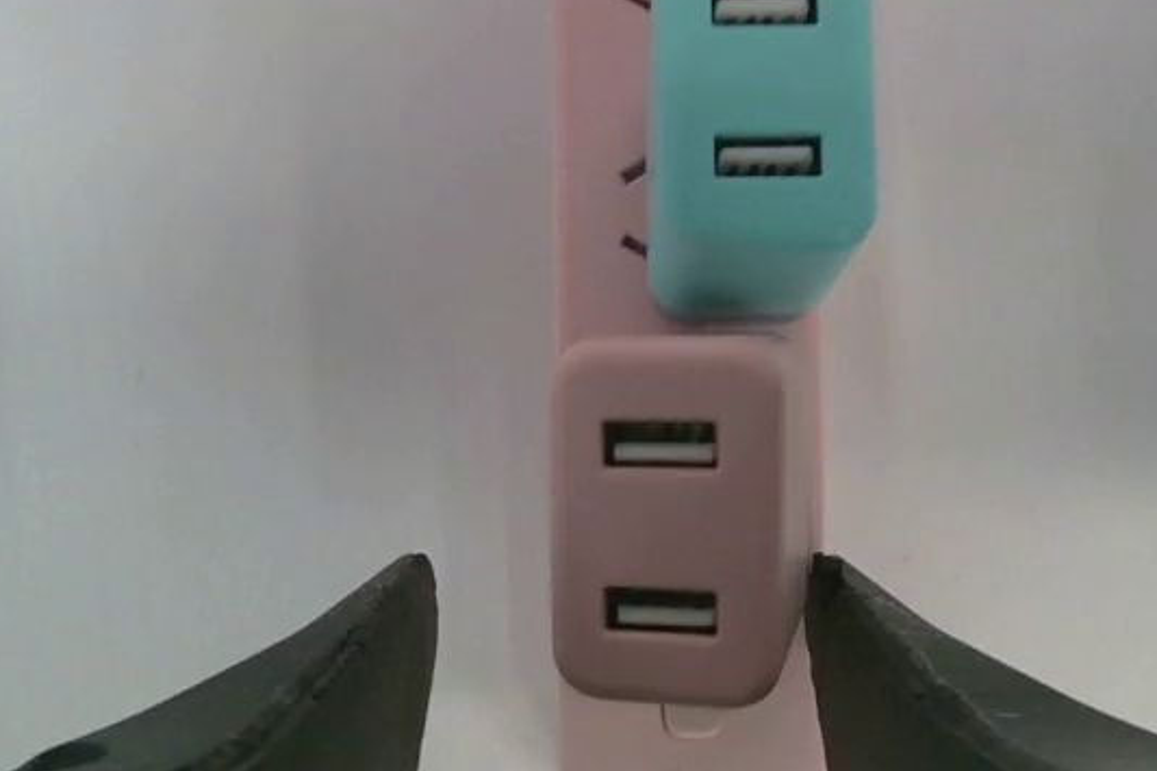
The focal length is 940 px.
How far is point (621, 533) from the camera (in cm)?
11.5
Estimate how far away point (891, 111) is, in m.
0.182
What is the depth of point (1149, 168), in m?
0.181
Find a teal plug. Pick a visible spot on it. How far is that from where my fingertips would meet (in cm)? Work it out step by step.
Where the fingertips would meet: pixel (620, 576), depth: about 14.9 cm
Teal plug: pixel (763, 48), depth: about 10.7 cm
Forward = object depth - fingertip depth = 10.7 - 14.9 = -4.2 cm
Right of the fingertips: about 1.7 cm
Down from the fingertips: about -6.6 cm
Distance = sqrt(forward^2 + right^2 + down^2) = sqrt((-4.2)^2 + 1.7^2 + (-6.6)^2) = 8.0 cm
